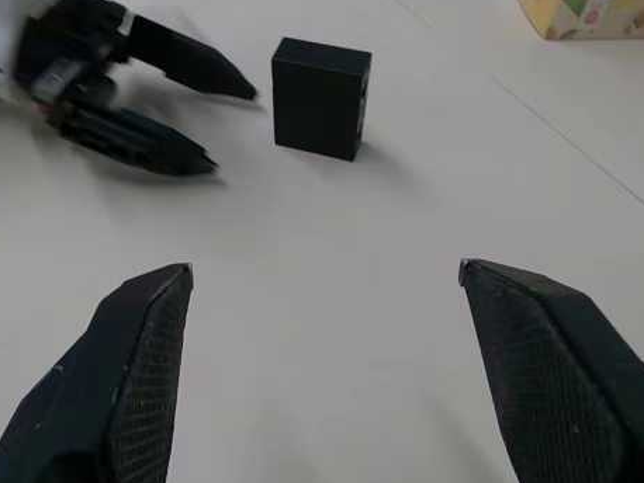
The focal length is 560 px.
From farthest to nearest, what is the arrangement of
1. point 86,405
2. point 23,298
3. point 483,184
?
point 483,184 → point 23,298 → point 86,405

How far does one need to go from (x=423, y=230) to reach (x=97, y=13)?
0.635 feet

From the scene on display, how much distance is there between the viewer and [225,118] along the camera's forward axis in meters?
0.305

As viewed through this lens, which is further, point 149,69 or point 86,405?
point 149,69

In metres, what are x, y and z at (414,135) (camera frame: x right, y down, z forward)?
(0.049, -0.058, 0.305)

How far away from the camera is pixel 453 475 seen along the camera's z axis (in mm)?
193

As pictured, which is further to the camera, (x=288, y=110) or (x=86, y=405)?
(x=288, y=110)

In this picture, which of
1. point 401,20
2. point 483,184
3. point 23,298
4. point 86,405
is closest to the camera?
point 86,405

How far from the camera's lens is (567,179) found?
292 mm

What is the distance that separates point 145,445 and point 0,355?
0.575 ft

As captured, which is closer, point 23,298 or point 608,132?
point 23,298

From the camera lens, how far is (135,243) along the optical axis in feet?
0.806

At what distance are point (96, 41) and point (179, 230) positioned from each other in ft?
0.337

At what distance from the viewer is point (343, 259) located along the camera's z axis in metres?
0.249

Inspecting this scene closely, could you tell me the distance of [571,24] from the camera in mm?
369

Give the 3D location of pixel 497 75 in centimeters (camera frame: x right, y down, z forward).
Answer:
(10.7, -10.2, 34.8)

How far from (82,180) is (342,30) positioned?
0.201 m

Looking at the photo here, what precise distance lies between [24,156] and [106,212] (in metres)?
0.064

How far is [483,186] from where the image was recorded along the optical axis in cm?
28.4

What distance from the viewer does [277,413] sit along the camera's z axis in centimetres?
20.2

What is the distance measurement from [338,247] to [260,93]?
0.120m

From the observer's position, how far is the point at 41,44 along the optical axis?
9.62 inches

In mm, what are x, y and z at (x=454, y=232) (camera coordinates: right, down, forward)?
(61, -4, 263)
